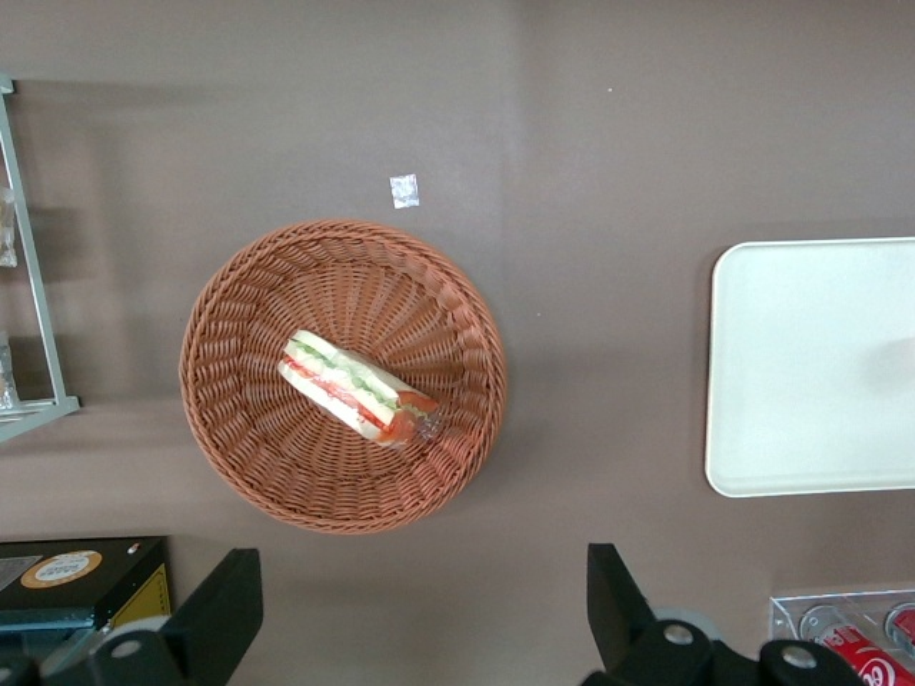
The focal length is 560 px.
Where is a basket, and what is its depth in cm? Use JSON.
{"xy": [360, 285], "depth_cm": 53.1}
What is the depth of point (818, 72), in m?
0.522
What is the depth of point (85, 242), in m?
0.532
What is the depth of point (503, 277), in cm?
54.6
